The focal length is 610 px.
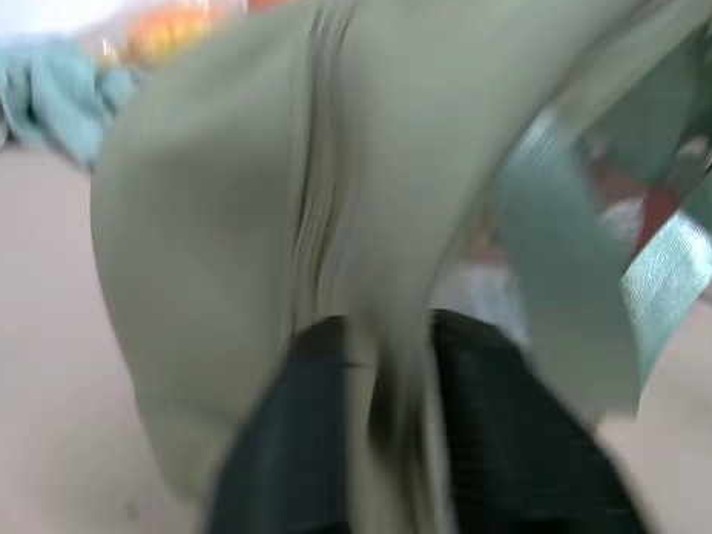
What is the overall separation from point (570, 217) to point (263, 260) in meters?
0.059

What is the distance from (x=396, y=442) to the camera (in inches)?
3.77

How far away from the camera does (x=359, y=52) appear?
104 millimetres

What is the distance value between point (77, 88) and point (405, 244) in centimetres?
41.4

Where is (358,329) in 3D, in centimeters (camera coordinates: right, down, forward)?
(0.0, 1.0, 9.9)

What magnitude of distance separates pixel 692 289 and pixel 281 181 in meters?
0.138

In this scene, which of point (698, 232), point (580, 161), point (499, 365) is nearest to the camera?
point (499, 365)

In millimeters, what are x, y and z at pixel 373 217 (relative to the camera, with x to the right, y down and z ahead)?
(3, -8, 97)

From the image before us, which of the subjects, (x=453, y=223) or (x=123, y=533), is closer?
(x=453, y=223)

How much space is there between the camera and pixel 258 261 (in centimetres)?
11.4

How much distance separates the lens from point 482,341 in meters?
0.081

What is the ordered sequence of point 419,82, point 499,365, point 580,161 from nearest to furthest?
point 499,365, point 419,82, point 580,161

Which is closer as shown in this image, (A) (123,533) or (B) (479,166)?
(B) (479,166)

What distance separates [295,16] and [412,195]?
45 millimetres

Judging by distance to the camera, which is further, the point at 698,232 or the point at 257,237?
the point at 698,232

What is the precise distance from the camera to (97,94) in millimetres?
431

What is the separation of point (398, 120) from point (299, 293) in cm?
3.6

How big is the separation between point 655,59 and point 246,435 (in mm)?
112

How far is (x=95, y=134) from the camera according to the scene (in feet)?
1.331

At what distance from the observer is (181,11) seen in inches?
20.82

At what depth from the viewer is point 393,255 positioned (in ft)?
0.307

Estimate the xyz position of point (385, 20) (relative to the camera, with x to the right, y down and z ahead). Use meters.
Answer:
(0.005, -0.043, 0.107)

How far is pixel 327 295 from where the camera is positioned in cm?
10.7
